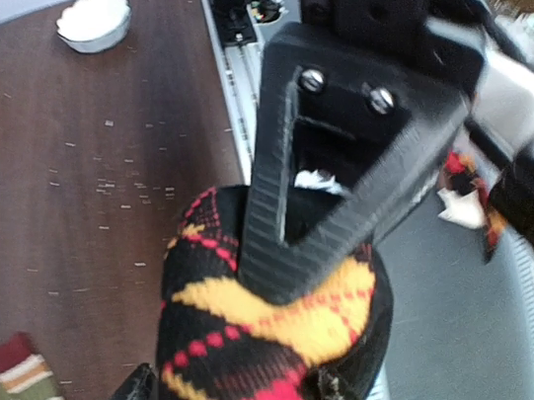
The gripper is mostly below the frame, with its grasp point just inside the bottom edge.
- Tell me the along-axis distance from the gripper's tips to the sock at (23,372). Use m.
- roughly 0.17 m
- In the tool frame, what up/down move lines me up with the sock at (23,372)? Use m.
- down: 0.26 m
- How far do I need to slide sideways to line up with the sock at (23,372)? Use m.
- left: 0.29 m
